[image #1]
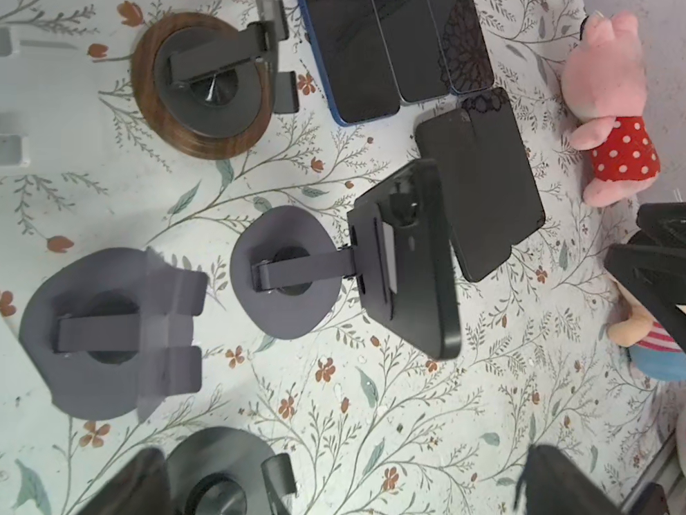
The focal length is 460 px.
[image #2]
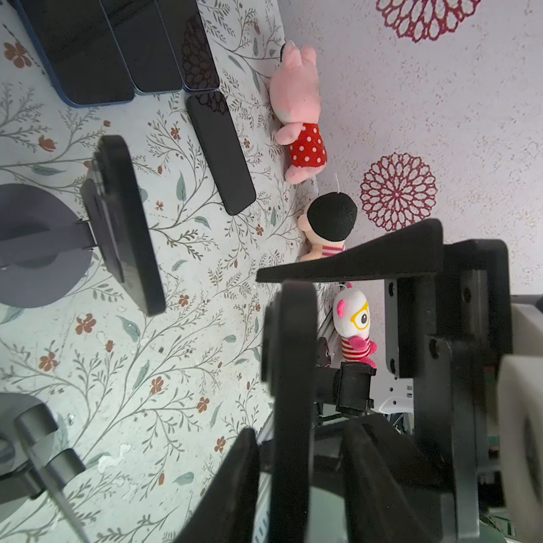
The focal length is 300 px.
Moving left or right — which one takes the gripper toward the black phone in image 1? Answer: right
